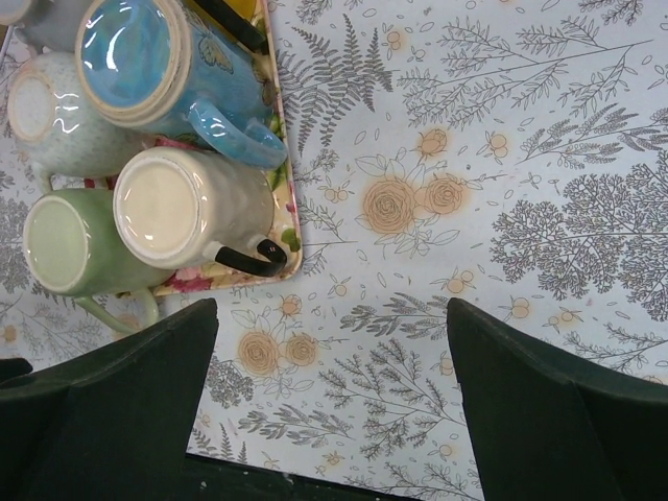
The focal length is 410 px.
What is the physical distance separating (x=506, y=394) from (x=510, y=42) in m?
0.267

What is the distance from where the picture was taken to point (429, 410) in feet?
1.045

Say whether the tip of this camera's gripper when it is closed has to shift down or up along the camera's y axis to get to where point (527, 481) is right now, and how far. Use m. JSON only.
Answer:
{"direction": "down", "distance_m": 0.029}

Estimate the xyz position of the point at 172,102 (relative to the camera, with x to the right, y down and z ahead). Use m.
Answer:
(-0.093, -0.088, 0.235)

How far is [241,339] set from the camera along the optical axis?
36.7 centimetres

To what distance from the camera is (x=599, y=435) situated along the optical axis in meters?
0.062

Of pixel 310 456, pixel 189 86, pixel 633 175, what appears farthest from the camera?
pixel 310 456

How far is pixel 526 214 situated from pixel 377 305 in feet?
0.418

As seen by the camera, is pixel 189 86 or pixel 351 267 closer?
pixel 189 86

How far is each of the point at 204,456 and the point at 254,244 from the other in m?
0.225

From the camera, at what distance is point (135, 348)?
0.097 m

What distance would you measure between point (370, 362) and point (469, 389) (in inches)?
8.40

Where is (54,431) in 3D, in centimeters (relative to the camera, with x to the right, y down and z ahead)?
(-4.4, 2.8, 6.4)

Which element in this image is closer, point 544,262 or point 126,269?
point 544,262

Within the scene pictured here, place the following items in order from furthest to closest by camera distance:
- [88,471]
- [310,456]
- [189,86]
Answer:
[310,456]
[189,86]
[88,471]

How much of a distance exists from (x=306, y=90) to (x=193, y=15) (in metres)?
0.107

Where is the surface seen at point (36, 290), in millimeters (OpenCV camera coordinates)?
(-328, 39, 446)

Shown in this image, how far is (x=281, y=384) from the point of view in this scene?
359 millimetres

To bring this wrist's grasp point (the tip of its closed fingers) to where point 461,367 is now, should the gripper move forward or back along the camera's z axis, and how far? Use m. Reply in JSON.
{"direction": "back", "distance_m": 0.018}

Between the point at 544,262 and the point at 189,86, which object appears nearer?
the point at 189,86

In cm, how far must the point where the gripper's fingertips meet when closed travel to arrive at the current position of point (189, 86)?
16.7

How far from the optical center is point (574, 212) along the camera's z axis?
0.901ft

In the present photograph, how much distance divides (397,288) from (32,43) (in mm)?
349

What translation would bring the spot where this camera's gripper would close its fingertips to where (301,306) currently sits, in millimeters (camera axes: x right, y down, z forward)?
(-27, 24, 196)

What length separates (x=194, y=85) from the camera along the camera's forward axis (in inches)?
9.40

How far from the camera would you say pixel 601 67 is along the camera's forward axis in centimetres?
26.2

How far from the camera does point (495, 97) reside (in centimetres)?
28.4
